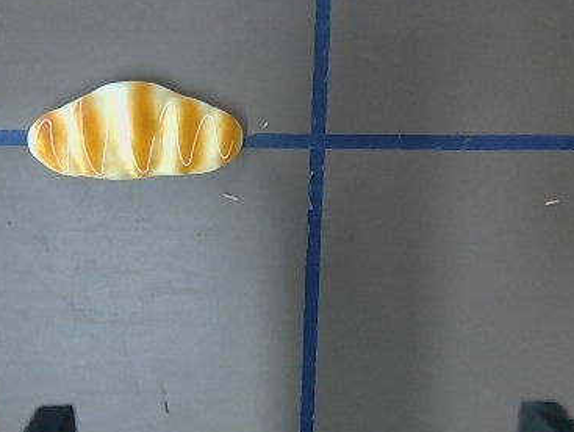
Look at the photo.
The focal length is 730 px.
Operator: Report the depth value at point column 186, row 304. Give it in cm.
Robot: 50.7 cm
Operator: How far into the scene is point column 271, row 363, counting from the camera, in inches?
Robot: 20.5 in
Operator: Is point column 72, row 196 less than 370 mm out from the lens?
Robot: No
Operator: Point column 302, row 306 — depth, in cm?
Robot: 51.3 cm
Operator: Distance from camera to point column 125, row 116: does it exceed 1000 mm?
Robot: No
